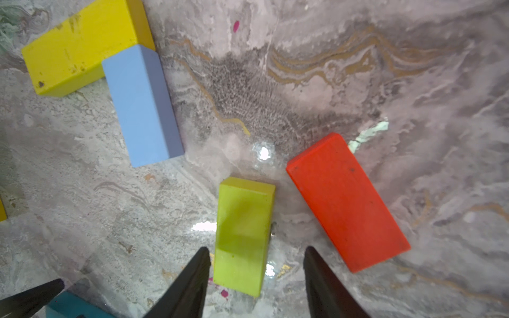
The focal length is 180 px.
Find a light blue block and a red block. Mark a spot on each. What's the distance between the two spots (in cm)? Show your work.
Light blue block: at (133, 69), depth: about 9.8 cm
Red block: at (327, 175), depth: about 8.5 cm
Gap in the image plane: about 11.5 cm
Depth gap = 9.8 - 8.5 = 1.3 cm
Distance = sqrt(gap in the image plane^2 + depth gap^2) = sqrt(11.5^2 + 1.3^2) = 11.6 cm
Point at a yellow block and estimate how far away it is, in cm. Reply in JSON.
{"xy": [64, 56], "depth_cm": 10.9}
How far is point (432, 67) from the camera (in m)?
0.08
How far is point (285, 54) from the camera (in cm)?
9.4
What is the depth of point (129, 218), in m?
0.14
